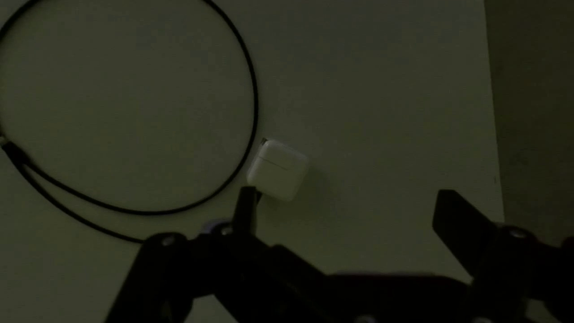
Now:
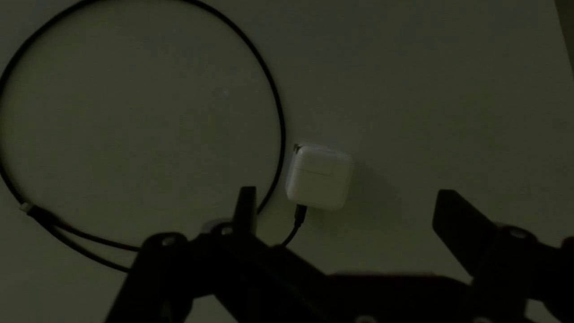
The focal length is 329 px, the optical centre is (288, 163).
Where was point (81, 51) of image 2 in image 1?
[90, 14]
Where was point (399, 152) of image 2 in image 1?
[351, 164]
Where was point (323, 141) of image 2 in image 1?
[289, 141]
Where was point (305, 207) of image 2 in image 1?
[261, 194]
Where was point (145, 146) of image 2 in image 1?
[129, 110]
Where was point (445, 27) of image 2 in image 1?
[406, 68]
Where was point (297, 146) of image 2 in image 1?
[265, 139]
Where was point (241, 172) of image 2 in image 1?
[211, 153]
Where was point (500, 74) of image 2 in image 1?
[443, 117]
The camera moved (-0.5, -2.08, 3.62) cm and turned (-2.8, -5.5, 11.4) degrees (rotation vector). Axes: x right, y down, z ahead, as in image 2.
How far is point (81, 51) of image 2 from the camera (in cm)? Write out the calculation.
In image 1: (90, 14)
Lens distortion: small
Corrected for the turn = (90, 14) rotated by (2.8, 5.5, -11.4) degrees = (102, 41)
Parallax in x = 102 − 81 = 21 px
Pixels from centre = 102 − 288 = -186 px
Depth = (focal length × move right − pixels from centre × move ahead) / parallax = (329 × (-0.5) − (-186) × 3.62) / 21 = (-164.5 − (-673.32)) / 21 = 508.82 / 21 = 24.2 cm
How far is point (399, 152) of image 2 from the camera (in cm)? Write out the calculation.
In image 1: (351, 164)
Lens distortion: small
Corrected for the turn = (351, 164) rotated by (2.8, 5.5, -11.4) degrees = (382, 132)
Parallax in y = 132 − 152 = -20 px
Pixels from centre = 132 − 163 = -31 px
Depth = (focal length × move down − pixels from centre × move ahead) / parallax = (329 × (-2.08) − (-31) × 3.62) / (-20) = (-684.32 − (-112.22)) / (-20) = -572.1 / (-20) = 28.6 cm
